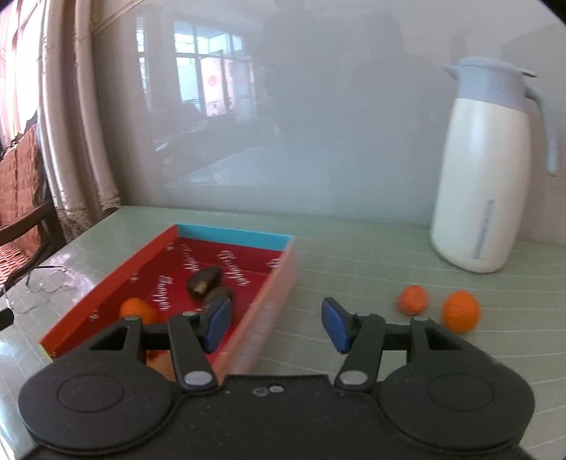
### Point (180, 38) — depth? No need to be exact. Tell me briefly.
Point (180, 38) sits 0.39 metres from the camera.

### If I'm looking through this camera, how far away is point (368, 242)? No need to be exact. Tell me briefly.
The z-distance from the camera to point (368, 242) is 0.36 metres.

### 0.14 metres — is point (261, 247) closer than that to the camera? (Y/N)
N

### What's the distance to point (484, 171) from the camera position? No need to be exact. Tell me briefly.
The camera's distance to point (484, 171) comes out to 0.22 metres.

